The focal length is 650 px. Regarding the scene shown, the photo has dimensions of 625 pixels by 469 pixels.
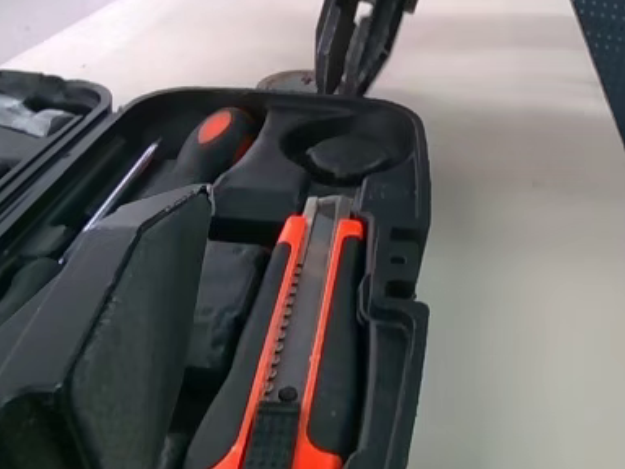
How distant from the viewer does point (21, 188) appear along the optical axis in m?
0.24

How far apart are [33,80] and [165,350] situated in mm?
280

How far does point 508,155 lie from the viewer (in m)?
0.31

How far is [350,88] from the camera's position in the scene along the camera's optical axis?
327 mm

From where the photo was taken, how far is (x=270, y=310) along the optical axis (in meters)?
0.20

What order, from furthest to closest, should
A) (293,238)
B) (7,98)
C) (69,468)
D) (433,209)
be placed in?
(7,98), (433,209), (293,238), (69,468)

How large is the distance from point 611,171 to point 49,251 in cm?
24.2

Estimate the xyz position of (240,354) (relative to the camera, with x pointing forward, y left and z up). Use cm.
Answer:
(18.4, 2.0, -3.3)

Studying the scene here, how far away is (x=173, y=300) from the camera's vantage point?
0.293 ft

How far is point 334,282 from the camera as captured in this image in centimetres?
20.3

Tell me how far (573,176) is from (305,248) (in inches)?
5.66

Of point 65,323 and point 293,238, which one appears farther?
point 293,238

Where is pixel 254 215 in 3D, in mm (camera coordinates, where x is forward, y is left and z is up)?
(238, 21, 7)

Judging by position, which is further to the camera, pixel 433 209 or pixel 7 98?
pixel 7 98

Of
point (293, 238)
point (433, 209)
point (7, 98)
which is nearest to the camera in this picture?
point (293, 238)

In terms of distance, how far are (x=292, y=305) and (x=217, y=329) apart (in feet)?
0.08

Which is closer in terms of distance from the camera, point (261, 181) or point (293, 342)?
point (293, 342)

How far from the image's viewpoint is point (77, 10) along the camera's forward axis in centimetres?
53.0

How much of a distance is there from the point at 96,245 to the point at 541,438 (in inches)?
5.66

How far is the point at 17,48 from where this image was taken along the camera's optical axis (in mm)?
457

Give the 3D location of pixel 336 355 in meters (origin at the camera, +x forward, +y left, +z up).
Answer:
(0.179, -0.007, -0.033)

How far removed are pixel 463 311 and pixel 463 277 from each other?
0.062 ft

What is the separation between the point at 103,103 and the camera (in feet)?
0.99
